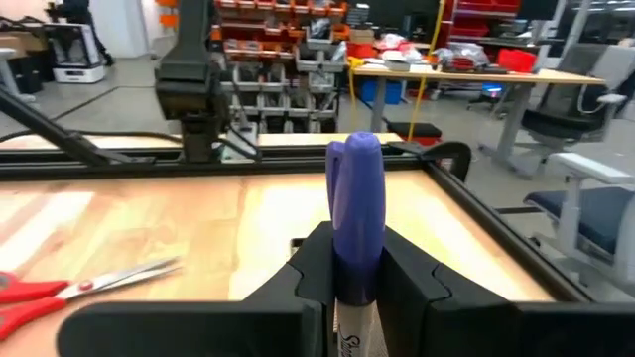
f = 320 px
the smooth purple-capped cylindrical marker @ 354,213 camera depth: 0.08m
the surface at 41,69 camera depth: 4.18m
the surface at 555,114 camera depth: 2.57m
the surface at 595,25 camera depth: 3.94m
